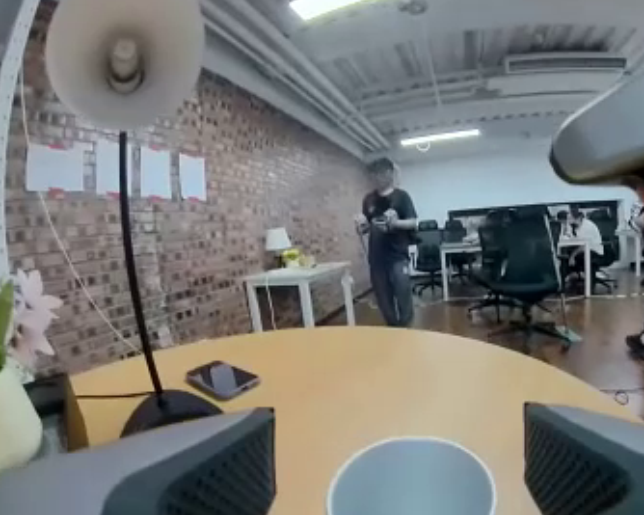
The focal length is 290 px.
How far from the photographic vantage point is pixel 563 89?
93.15 inches

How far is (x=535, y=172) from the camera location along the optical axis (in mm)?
3694

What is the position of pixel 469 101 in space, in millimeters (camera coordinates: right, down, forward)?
(1715, -1967, 3010)

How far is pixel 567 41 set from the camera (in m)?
1.938

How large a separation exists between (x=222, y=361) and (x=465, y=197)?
4653 millimetres

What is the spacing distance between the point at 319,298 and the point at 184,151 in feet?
6.741

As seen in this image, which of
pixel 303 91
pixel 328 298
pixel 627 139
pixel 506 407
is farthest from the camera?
pixel 328 298

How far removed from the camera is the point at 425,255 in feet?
14.253

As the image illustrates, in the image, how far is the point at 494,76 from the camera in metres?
2.588

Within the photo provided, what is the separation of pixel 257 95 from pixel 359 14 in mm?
1128

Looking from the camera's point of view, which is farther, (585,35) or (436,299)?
(436,299)

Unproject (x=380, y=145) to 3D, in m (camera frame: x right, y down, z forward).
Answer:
(0.924, -1.886, 4.627)

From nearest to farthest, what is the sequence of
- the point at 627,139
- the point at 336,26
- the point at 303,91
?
the point at 627,139 → the point at 336,26 → the point at 303,91

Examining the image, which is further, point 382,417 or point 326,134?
point 326,134

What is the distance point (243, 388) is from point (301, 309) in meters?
2.565

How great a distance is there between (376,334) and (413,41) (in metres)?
3.054

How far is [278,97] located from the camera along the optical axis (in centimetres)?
280.8

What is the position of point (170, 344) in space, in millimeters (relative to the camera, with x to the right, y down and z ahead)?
(-923, 505, 1693)

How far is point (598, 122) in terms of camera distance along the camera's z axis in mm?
69

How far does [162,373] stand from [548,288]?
2212mm

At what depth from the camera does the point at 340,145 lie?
4084mm

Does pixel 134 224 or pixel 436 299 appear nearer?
pixel 134 224

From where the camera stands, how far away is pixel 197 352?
2.156ft
